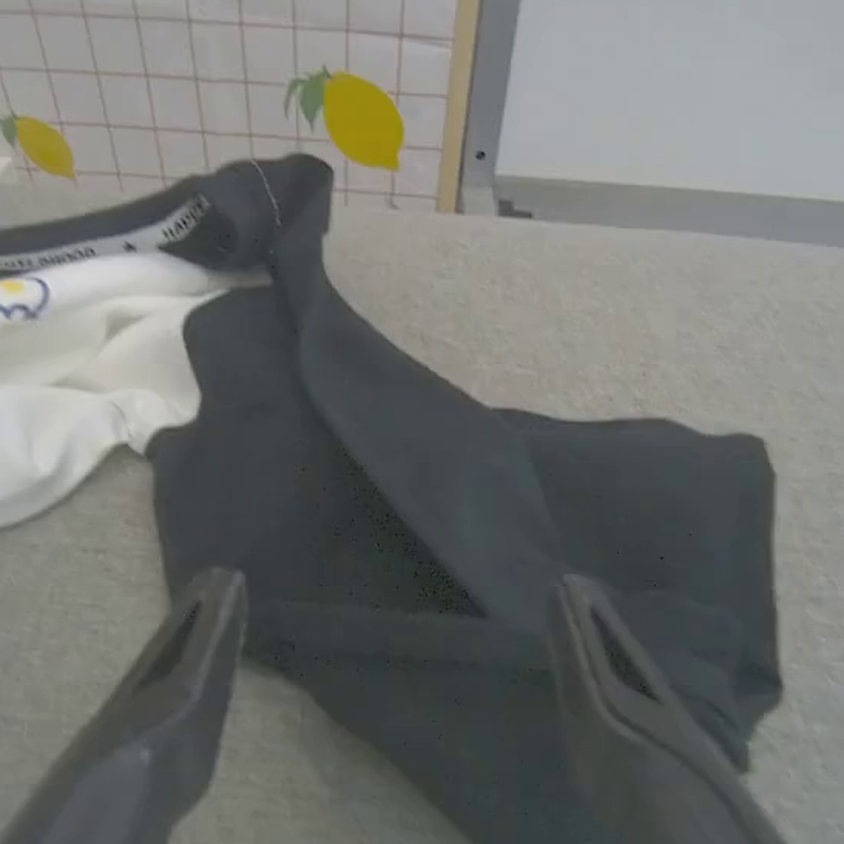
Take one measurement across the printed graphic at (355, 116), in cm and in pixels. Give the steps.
True size ≈ 10.7 cm
Edge pixels: (302, 77), (399, 149)
Size in the image = √((399 - 302)² + (149 - 77)²) = 121 px
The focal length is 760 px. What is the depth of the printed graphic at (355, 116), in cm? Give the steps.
Distance from the camera = focal length · true size / size in the image = 760 · 10.7 / 121 = 67.2 cm
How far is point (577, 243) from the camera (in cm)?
30.9
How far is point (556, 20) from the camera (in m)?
0.774
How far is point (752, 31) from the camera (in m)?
0.767
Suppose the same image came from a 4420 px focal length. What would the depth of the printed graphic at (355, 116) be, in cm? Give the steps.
Distance from the camera = focal length · true size / size in the image = 4420 · 10.7 / 121 = 390.9 cm
